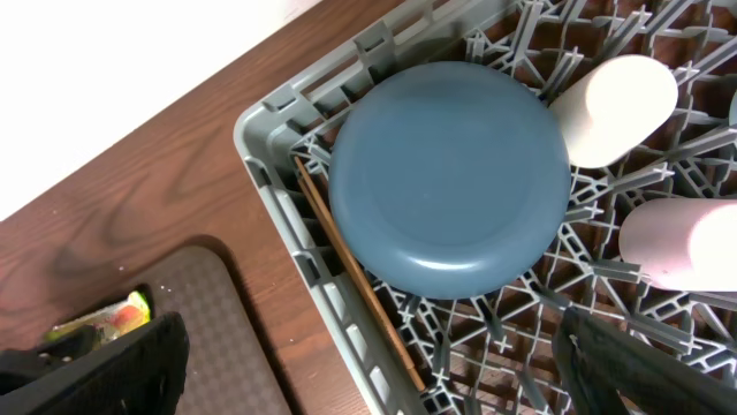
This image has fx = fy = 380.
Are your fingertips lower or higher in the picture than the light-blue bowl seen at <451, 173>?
In the picture, the fingertips appear lower than the light-blue bowl seen at <451, 173>.
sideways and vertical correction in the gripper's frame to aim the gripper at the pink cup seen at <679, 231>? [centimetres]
It's 21.2 cm right and 4.8 cm down.
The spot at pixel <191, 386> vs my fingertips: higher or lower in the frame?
In the frame, the spot at pixel <191, 386> appears lower than the fingertips.
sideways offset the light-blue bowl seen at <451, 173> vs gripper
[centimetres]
Around 6.2 cm right.
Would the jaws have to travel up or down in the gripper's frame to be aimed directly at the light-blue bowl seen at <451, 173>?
You'd move down.
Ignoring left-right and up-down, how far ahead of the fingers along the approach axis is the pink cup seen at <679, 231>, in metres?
0.150 m more.
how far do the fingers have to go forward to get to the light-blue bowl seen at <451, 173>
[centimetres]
That'd be 18.5 cm.
